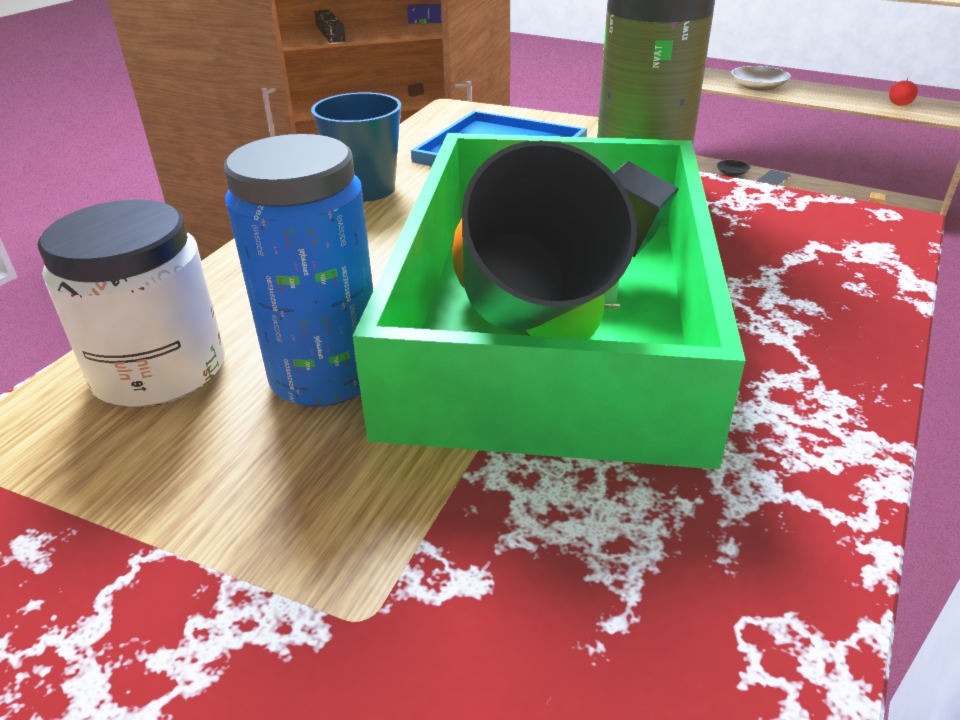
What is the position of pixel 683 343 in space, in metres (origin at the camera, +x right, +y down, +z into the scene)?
(0.137, -0.011, 0.512)

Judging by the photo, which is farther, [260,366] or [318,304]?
[260,366]

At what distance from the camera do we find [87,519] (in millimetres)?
399

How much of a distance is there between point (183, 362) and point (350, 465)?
0.127 meters

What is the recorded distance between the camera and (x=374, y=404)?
1.398 feet

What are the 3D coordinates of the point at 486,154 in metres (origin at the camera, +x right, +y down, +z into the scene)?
(0.005, -0.171, 0.634)

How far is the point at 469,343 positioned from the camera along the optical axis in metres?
0.392

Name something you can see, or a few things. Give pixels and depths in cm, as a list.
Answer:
- cup (365, 136): 66.3 cm

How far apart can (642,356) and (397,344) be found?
0.126 metres

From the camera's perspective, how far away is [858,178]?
2413 mm

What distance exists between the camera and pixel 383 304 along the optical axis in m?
0.424

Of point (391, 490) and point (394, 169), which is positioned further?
point (394, 169)

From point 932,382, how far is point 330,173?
5.157 feet

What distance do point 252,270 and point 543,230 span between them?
0.563 feet

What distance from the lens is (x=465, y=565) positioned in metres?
0.372

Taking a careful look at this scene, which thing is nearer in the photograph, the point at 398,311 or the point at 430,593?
the point at 430,593

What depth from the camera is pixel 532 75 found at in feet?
11.033

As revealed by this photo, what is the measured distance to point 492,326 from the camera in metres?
0.533
